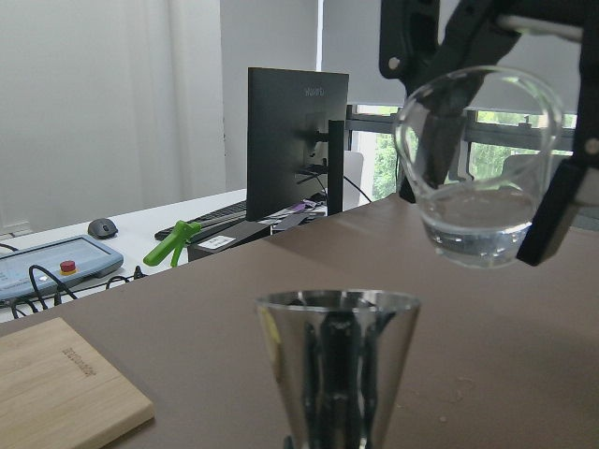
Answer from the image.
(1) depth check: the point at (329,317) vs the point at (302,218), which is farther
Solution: The point at (302,218)
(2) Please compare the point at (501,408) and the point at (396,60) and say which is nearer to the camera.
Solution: The point at (396,60)
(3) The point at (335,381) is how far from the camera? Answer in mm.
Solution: Approximately 139 millimetres
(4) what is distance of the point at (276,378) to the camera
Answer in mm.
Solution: Approximately 148 millimetres
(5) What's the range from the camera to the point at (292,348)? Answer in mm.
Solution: Approximately 140 millimetres
